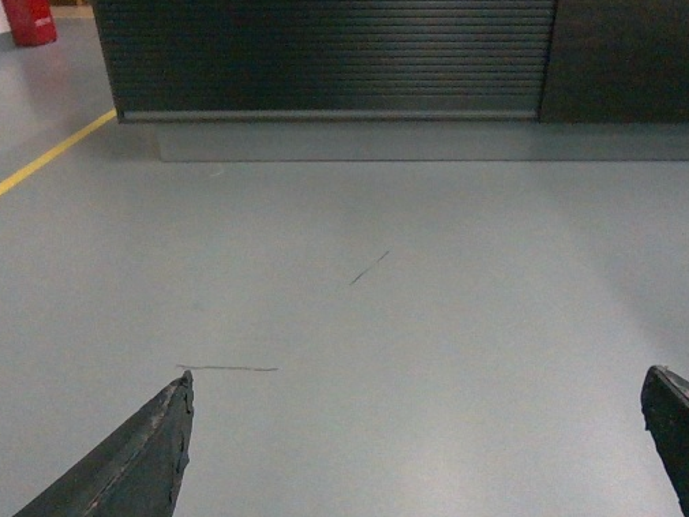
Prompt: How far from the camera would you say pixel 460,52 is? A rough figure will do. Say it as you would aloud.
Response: One hundred sixty centimetres.

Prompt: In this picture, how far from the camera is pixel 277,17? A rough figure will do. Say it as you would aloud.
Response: One hundred fifty-eight centimetres.

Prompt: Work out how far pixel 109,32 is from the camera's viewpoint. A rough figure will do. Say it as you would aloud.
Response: One hundred sixty-two centimetres.

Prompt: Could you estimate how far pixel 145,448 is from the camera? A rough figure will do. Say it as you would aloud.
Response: Eight centimetres.

